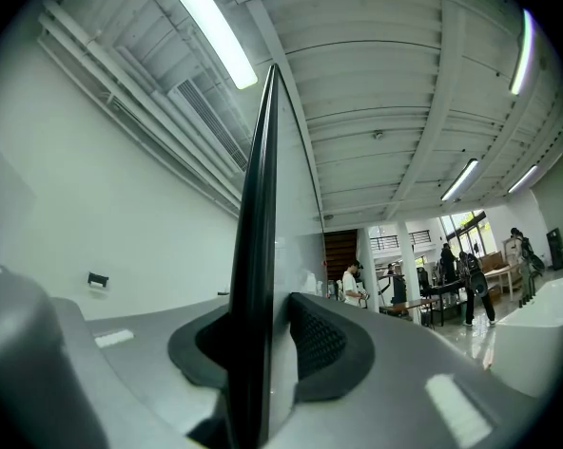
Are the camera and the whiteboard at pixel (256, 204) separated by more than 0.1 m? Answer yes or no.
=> no
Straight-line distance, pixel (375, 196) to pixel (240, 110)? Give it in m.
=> 2.64 m
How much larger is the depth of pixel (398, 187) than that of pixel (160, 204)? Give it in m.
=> 0.88 m
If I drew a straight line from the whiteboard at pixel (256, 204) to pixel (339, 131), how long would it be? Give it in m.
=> 1.75 m
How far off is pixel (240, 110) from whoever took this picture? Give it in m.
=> 1.13 m
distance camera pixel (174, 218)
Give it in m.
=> 1.44 m
